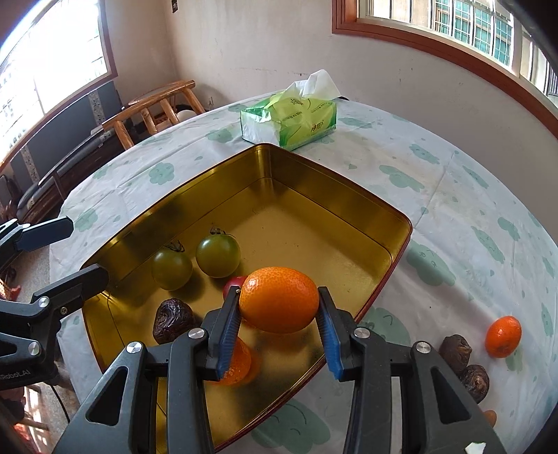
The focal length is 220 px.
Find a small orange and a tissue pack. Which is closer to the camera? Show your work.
Small orange: pixel (279, 298), depth ≈ 9.8 cm
Tissue pack: pixel (301, 114), depth ≈ 27.0 cm
Depths: 9.8 < 27.0
Answer: small orange
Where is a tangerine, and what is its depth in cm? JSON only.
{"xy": [241, 360], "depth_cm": 11.4}
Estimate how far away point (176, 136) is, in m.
0.36
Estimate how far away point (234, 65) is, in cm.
114.0
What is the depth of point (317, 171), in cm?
19.1
